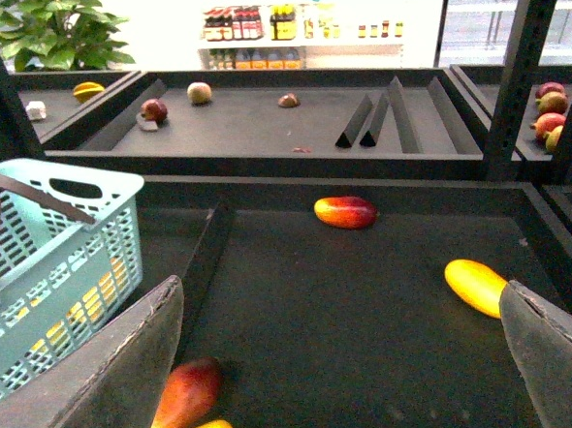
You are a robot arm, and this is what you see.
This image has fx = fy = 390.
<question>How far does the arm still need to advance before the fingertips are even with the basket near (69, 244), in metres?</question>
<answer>0.282 m</answer>
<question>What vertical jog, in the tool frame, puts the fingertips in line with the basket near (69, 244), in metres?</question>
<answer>0.189 m down</answer>
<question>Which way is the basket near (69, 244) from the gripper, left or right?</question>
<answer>left</answer>
